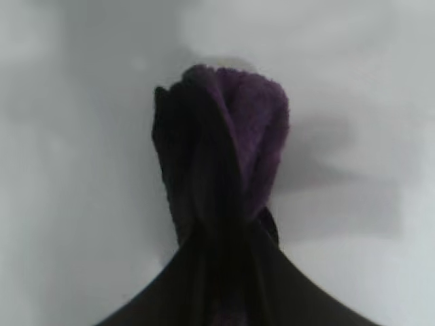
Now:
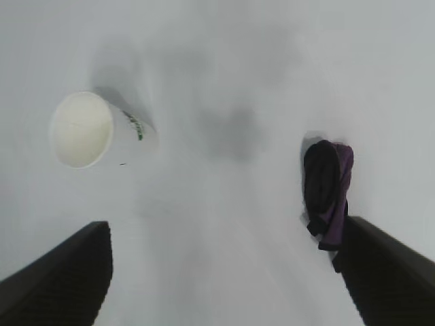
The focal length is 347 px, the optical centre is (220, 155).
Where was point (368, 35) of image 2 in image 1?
out of view
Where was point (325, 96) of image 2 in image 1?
[385, 50]
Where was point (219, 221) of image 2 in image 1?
out of view
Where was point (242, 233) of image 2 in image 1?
out of view
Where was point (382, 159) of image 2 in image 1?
out of view
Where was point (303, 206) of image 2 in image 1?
out of view
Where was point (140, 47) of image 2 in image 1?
out of view
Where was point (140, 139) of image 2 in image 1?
out of view
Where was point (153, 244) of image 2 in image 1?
out of view
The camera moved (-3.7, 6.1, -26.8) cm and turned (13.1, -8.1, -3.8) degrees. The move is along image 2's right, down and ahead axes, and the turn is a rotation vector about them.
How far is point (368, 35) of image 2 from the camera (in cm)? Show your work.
Match in image 1: out of view, so can't triangulate
Depth: about 38.7 cm
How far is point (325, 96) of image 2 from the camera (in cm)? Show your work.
Match in image 1: (385, 50)
Lens distortion: small
Without the rotation = (385, 50) rotated by (-13.1, 8.1, 3.8) degrees = (446, 140)
Disparity in x = 446 - 325 = 121 px
Pixels from centre = 446 - 220 = 226 px
Depth = (focal length * move right - pixels from centre * move ahead) / disparity = (347 * (-3.7) - 226 * (-26.8)) / 121 = (-1283.9 - (-6056.8)) / 121 = 4772.9 / 121 = 39.4 cm
